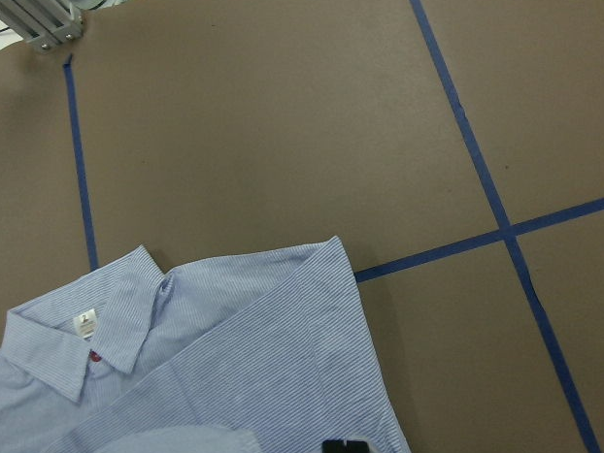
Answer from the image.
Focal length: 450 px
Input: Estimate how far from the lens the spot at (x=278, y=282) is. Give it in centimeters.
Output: 42 cm.
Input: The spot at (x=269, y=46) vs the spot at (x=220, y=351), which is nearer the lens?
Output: The spot at (x=220, y=351).
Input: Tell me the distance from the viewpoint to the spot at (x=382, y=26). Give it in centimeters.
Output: 47 cm.
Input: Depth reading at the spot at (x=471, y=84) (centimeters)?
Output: 43 cm.
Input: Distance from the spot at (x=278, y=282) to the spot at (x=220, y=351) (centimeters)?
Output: 8 cm.
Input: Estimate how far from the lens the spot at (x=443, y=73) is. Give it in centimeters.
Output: 44 cm.
